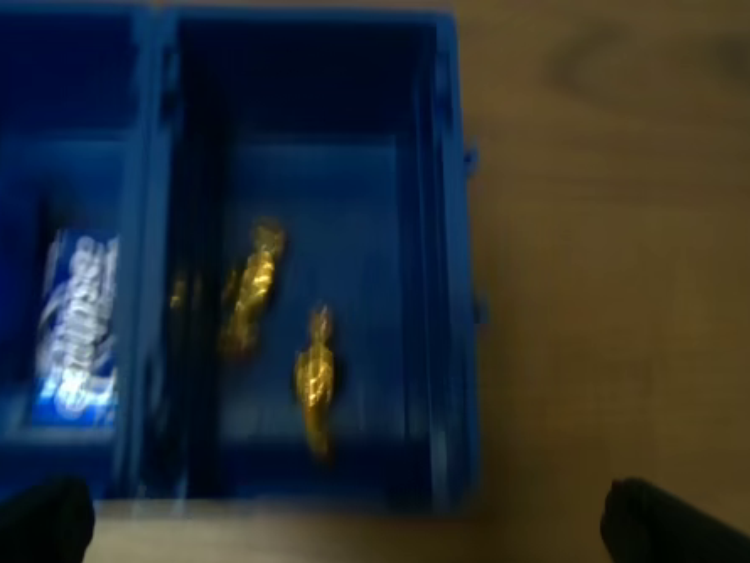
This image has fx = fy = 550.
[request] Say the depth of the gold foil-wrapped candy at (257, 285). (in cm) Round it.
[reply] Approx. 24cm.
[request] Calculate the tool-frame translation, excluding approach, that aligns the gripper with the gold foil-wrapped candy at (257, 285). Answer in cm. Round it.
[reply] 4cm to the left / 3cm down.
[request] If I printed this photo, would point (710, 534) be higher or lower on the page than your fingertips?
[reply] Lower.
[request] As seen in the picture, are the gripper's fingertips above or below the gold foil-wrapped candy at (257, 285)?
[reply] Below.
